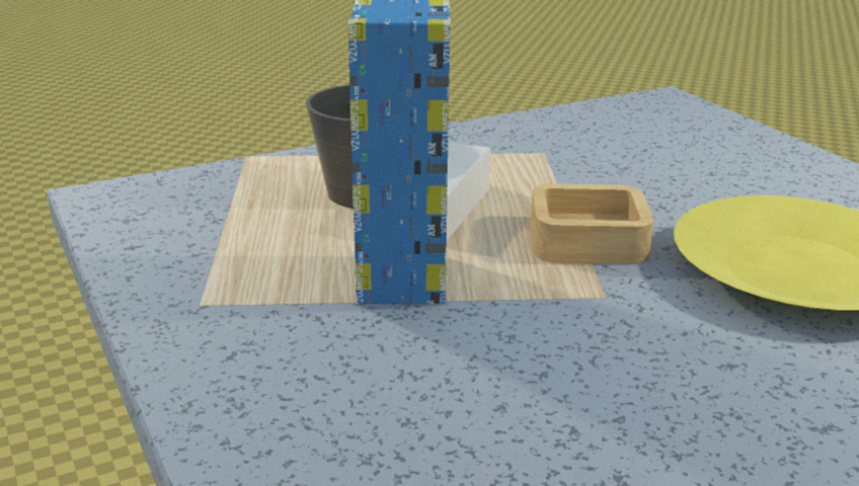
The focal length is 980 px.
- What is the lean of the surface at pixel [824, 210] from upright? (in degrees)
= 65
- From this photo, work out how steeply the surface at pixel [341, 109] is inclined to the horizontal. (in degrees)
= 79
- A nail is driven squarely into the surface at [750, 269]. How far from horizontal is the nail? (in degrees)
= 90
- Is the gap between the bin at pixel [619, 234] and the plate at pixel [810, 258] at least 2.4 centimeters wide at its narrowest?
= no
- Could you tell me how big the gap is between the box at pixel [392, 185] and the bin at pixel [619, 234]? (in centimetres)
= 6.4
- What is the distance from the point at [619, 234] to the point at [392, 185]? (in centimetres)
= 17.4
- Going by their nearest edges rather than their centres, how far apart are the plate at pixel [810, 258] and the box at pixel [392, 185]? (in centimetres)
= 15.7
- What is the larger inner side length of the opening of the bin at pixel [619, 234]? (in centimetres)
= 6.4
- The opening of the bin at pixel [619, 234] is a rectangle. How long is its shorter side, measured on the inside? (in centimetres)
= 5.5
